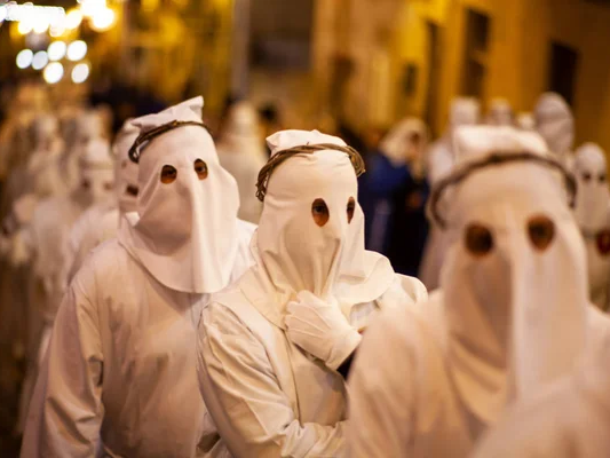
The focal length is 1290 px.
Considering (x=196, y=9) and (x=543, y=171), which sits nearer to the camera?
(x=543, y=171)

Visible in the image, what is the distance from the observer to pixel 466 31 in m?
18.4

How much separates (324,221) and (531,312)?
5.29ft

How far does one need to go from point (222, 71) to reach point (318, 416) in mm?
27954

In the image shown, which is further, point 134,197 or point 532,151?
point 134,197

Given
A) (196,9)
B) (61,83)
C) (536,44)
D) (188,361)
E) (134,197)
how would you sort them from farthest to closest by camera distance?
(196,9)
(61,83)
(536,44)
(134,197)
(188,361)

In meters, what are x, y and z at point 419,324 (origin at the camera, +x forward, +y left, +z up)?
(3.74, -0.33, -0.28)

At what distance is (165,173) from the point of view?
232 inches

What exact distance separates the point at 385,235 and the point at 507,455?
1011 cm

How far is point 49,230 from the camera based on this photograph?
33.7 feet

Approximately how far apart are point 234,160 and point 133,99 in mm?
10655

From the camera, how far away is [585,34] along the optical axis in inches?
537

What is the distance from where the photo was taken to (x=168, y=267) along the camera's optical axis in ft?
19.2

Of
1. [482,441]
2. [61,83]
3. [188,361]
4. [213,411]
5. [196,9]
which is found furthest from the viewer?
[196,9]

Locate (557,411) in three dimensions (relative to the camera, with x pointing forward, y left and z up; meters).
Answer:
(3.12, -0.61, -0.44)

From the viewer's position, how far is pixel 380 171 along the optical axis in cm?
1326

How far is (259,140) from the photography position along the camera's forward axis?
54.4 ft

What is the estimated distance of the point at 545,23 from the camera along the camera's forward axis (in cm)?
1478

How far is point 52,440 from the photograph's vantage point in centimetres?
575

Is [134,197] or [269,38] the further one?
[269,38]

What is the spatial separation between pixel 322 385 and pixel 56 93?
1912 cm

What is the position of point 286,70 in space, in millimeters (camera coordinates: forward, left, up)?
(28124, 398, 3444)

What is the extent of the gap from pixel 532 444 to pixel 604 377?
0.24 metres
